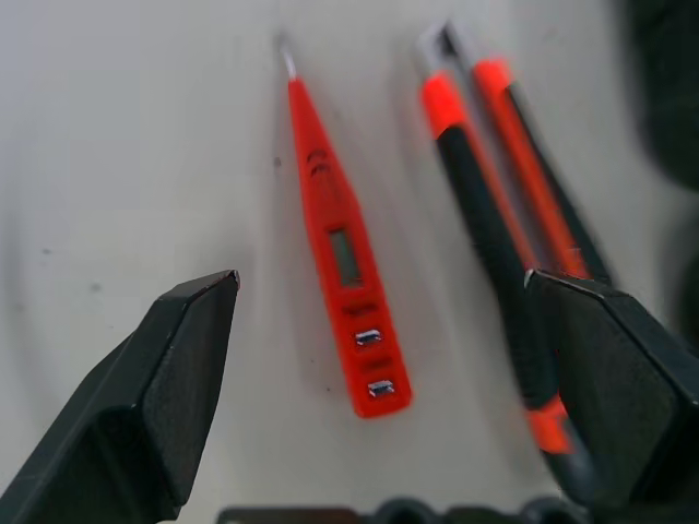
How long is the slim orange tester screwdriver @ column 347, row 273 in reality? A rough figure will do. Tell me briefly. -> Maybe 0.12 meters.
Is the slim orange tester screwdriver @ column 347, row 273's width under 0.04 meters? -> Yes
